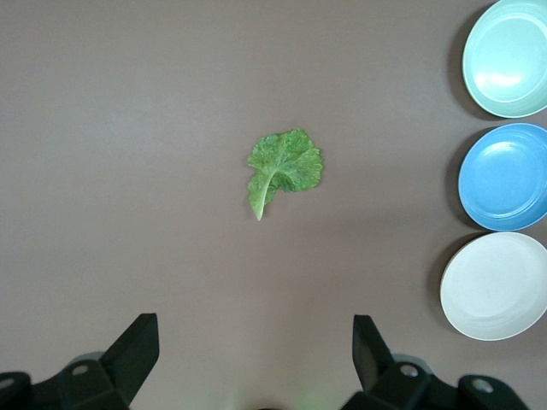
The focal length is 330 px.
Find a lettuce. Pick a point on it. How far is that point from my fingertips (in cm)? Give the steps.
Where the fingertips would meet: at (255, 333), depth ~ 16.4 cm
Lettuce: at (285, 158), depth ~ 58.9 cm
Ahead = object depth - fingertip depth = 58.9 - 16.4 = 42.5 cm
Right of the fingertips ~ 2.8 cm
Down from the fingertips ~ -15.1 cm
Total distance = sqrt(ahead**2 + right**2 + down**2) = sqrt(42.5**2 + 2.8**2 + (-15.1)**2) = 45.2 cm
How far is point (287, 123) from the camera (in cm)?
59.2
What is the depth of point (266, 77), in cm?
57.5
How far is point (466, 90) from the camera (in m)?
0.589
